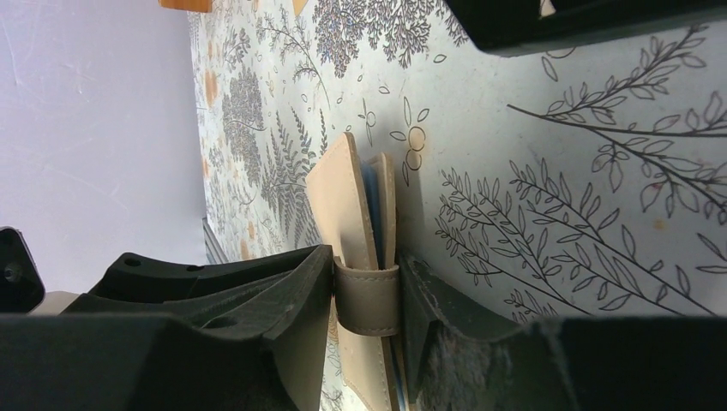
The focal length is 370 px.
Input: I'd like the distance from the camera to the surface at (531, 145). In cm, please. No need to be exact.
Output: Its depth is about 10 cm.
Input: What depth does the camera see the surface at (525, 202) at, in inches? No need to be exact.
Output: That's 4 in.
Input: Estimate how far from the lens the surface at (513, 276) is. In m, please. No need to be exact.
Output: I'd say 0.11 m.
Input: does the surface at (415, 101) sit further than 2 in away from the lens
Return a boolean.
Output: true
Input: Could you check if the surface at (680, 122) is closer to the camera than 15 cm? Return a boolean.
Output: true
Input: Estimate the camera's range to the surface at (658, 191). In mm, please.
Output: Approximately 74 mm.
